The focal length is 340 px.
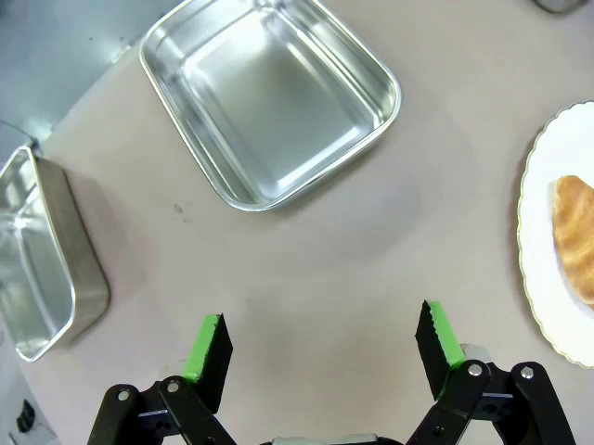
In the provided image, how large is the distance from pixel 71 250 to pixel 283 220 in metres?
0.177

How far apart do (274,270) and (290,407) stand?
0.107 metres

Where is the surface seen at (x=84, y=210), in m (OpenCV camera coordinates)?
(-0.202, -0.016, 0.277)

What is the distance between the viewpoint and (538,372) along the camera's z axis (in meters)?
0.081

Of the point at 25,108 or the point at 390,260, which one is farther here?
the point at 25,108

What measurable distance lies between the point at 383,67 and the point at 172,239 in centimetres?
20.1

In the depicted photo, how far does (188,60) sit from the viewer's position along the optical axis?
0.844 ft

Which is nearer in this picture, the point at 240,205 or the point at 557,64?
the point at 240,205

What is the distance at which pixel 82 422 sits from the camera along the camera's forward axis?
266mm

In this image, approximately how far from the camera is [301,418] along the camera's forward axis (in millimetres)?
229

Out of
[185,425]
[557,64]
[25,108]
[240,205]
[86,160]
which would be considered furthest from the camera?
[25,108]

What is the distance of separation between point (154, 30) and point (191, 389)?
9.94 inches

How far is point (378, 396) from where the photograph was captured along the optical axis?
221 mm

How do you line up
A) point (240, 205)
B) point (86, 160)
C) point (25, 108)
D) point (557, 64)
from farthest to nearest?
point (25, 108), point (86, 160), point (557, 64), point (240, 205)

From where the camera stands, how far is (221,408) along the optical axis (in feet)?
0.789

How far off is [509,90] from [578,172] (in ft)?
0.290

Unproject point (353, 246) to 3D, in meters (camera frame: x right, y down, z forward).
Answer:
(0.039, 0.013, 0.234)

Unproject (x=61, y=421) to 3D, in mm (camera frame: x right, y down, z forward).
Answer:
(-270, 223, 272)

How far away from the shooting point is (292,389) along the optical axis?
233 mm

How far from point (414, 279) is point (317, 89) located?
15.8cm

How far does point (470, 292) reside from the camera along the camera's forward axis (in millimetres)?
216

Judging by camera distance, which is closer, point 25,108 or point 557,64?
point 557,64

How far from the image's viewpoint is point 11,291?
0.256 meters
